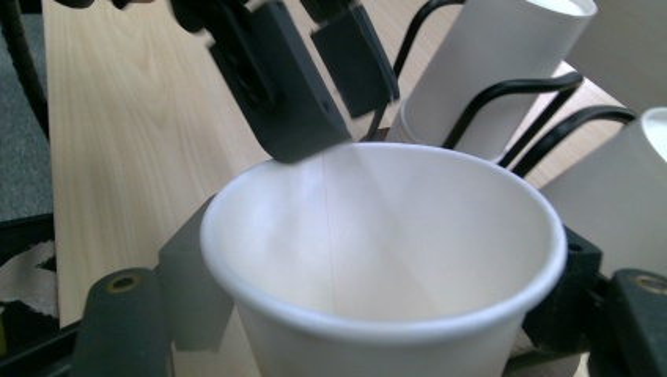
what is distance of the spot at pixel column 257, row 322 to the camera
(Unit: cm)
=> 5.6 centimeters.
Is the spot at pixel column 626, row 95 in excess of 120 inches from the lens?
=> no
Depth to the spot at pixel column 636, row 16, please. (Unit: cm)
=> It's about 122.2 centimeters away.
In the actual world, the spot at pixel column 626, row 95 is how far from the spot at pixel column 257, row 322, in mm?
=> They're about 1718 millimeters apart.
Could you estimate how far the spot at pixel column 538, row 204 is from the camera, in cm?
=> The spot at pixel column 538, row 204 sits about 7.5 centimeters away.
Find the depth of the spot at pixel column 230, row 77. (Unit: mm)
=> 89 millimeters or so.
